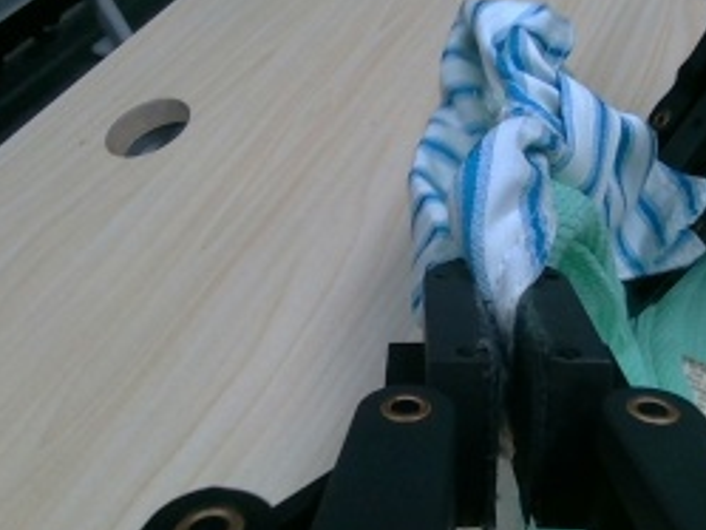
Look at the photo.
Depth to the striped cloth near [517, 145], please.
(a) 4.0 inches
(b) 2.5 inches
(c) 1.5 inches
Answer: a
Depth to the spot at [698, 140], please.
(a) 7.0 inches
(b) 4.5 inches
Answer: a
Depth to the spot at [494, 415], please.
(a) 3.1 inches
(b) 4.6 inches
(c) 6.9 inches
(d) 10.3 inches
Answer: a
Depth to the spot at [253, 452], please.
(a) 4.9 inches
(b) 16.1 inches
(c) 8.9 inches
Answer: c
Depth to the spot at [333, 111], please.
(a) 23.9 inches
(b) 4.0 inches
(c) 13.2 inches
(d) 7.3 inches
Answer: c
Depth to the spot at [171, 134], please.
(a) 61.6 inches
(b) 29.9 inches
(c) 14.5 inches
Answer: c
